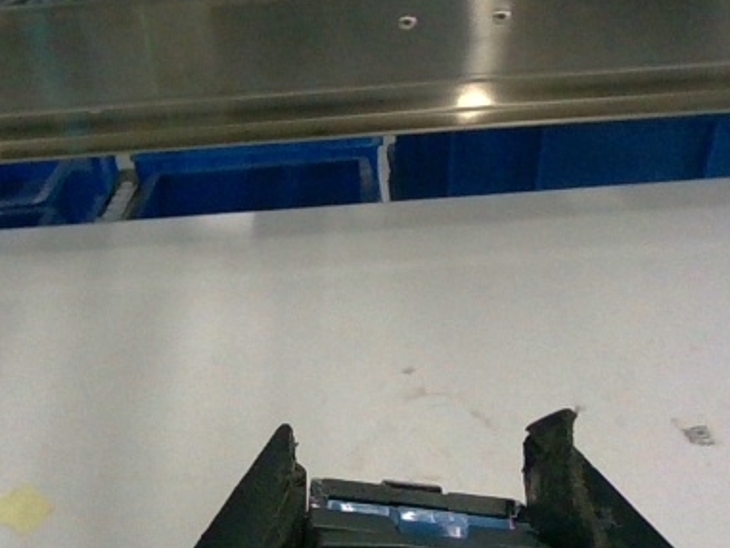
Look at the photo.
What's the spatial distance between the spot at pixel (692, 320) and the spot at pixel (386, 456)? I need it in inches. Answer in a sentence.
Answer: The estimated distance from the spot at pixel (386, 456) to the spot at pixel (692, 320) is 8.4 inches.
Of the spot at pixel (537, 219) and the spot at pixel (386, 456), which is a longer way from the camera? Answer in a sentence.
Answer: Comparing how far the spot at pixel (537, 219) and the spot at pixel (386, 456) are from the camera, the farther is the spot at pixel (537, 219).
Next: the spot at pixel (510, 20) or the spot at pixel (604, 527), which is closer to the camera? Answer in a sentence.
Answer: When the spot at pixel (510, 20) and the spot at pixel (604, 527) are compared by distance to the camera, the closer is the spot at pixel (604, 527).
